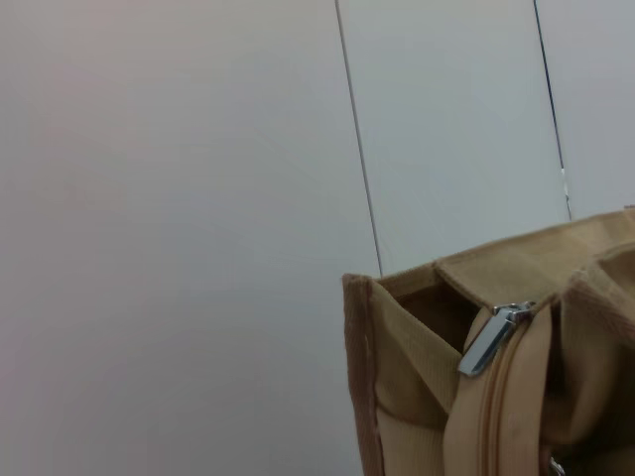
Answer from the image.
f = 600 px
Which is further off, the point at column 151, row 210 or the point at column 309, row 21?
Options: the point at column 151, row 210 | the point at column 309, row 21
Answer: the point at column 309, row 21
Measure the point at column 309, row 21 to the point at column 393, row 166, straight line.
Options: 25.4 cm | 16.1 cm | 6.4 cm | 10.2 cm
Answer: 16.1 cm
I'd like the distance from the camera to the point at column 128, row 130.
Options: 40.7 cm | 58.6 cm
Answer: 40.7 cm
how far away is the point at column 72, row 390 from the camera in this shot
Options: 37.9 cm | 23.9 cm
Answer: 37.9 cm
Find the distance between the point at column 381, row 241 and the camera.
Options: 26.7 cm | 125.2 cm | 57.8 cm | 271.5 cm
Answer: 57.8 cm
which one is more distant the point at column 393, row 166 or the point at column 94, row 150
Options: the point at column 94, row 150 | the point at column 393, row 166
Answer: the point at column 393, row 166
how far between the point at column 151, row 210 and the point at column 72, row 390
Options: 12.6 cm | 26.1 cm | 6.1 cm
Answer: 12.6 cm
